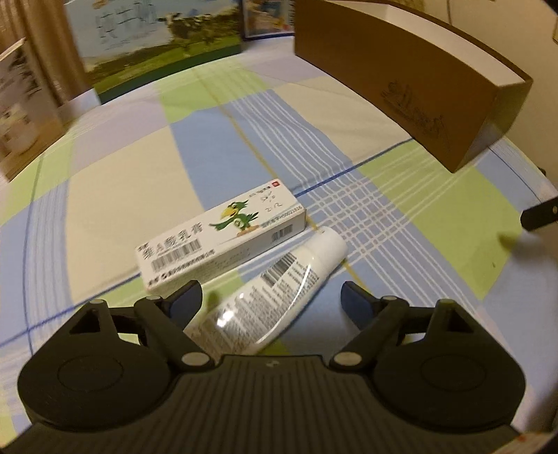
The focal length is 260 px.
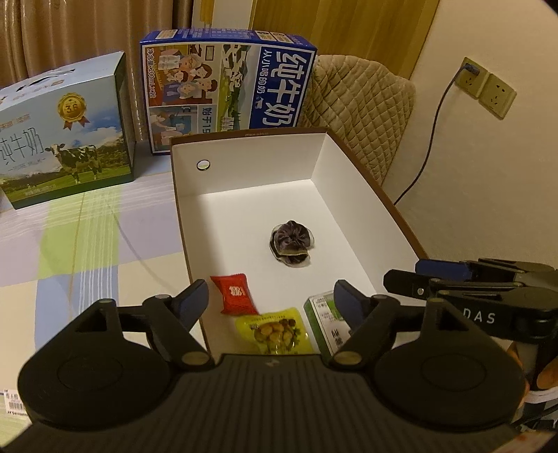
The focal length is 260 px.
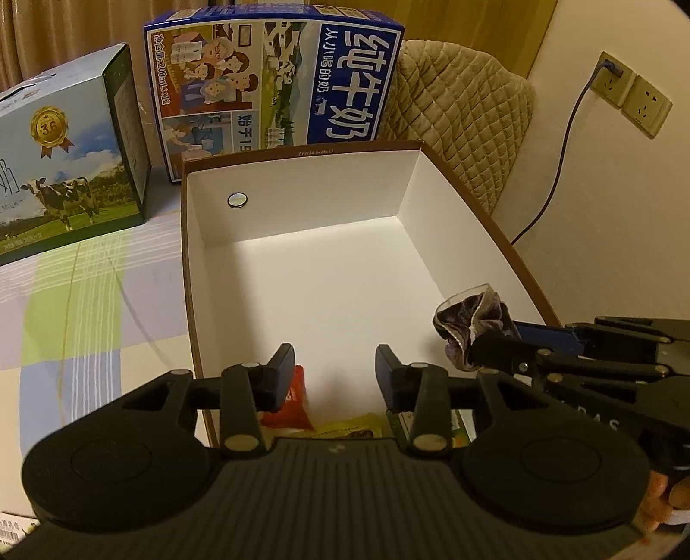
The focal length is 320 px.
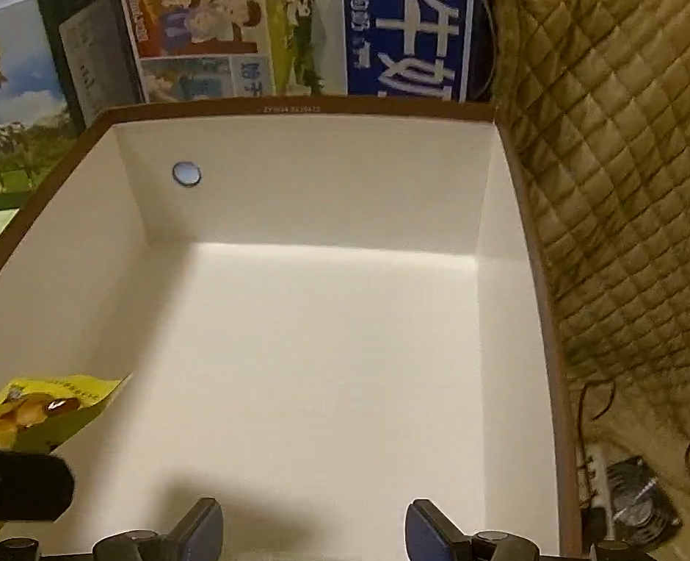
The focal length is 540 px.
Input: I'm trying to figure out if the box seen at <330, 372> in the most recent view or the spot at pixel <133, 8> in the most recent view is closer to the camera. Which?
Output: the box seen at <330, 372> in the most recent view
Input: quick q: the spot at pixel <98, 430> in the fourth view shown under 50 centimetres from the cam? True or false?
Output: true
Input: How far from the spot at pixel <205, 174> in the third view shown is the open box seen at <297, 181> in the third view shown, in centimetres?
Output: 9.2 centimetres
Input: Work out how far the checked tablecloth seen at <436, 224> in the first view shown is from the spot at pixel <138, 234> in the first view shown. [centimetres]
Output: 26.5 centimetres
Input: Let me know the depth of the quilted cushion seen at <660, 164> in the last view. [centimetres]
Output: 45.5 centimetres
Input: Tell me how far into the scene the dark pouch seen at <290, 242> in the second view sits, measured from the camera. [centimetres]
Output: 34.4 centimetres
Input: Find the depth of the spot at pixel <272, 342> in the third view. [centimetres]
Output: 28.8 centimetres
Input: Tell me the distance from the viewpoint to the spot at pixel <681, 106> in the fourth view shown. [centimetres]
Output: 41.4 centimetres
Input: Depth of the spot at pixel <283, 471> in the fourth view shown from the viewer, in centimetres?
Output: 26.5 centimetres
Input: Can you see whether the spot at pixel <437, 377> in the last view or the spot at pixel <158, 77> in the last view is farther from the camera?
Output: the spot at pixel <158, 77> in the last view
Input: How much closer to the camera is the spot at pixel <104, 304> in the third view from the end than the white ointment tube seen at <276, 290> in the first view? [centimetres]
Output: 8.2 centimetres
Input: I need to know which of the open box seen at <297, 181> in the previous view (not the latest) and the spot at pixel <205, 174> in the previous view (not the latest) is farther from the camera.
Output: the open box seen at <297, 181> in the previous view (not the latest)
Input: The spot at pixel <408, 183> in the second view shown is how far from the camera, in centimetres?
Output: 74.6 centimetres
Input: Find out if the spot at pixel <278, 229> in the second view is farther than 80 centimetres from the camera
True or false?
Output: false
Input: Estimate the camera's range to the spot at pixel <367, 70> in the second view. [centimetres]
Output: 50.3 centimetres
